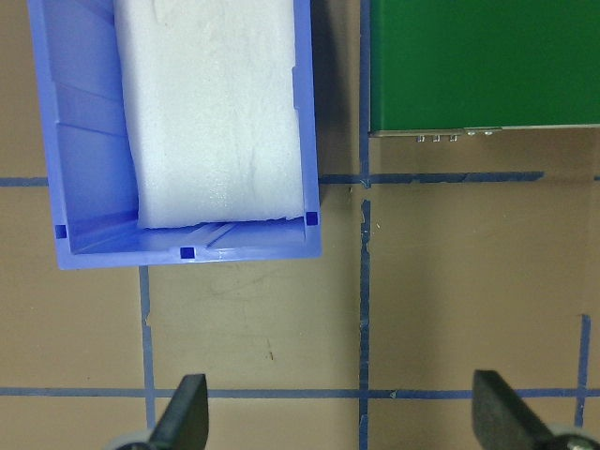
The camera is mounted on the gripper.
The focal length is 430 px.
Q: sideways and vertical correction to aim the gripper at the blue bin located at (86, 142)?
A) right: 19.0 cm and up: 10.3 cm B) left: 19.0 cm and up: 10.3 cm C) right: 19.0 cm and down: 10.3 cm D) left: 19.0 cm and down: 10.3 cm
A: B
Q: At what distance from the camera does the blue bin located at (86, 142) appear?
A) 69.4 cm B) 35.4 cm C) 266.5 cm D) 136.0 cm
A: B
